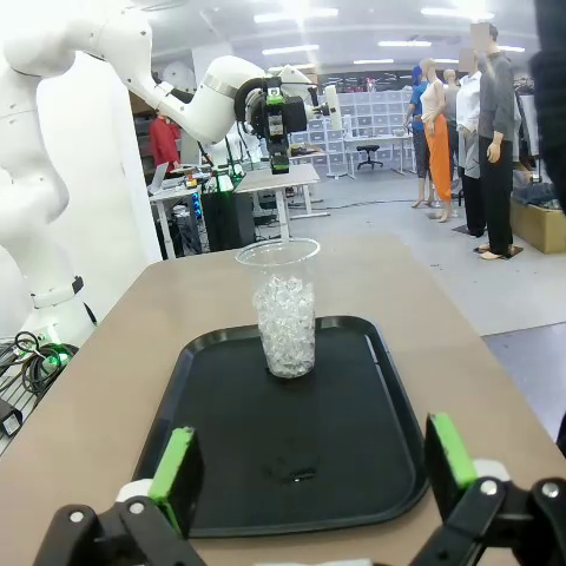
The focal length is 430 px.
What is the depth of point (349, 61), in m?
5.217
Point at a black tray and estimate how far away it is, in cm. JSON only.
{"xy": [317, 451], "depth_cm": 36.2}
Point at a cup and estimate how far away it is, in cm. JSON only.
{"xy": [281, 264], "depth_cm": 42.7}
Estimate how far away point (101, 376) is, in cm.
55.1
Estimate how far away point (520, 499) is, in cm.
8.5
